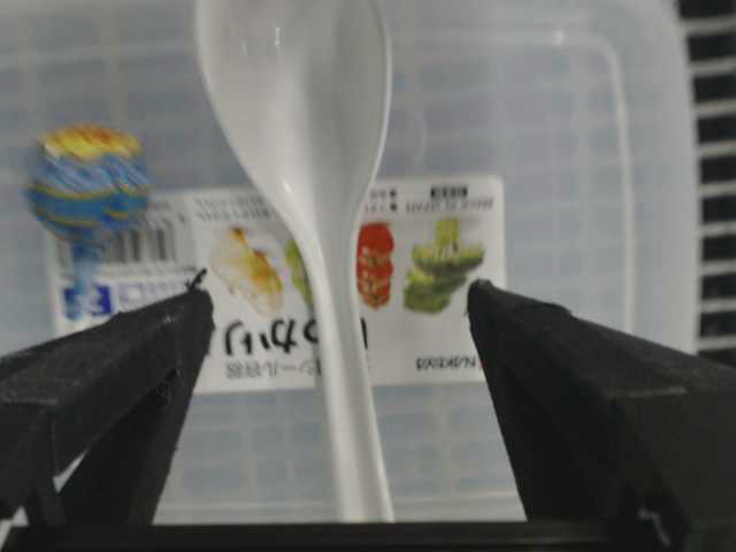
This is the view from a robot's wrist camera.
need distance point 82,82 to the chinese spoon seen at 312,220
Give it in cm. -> about 6.7 cm
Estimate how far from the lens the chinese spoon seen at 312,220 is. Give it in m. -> about 0.182 m
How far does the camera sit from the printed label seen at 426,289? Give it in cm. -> about 18.8 cm
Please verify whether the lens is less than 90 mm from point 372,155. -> no
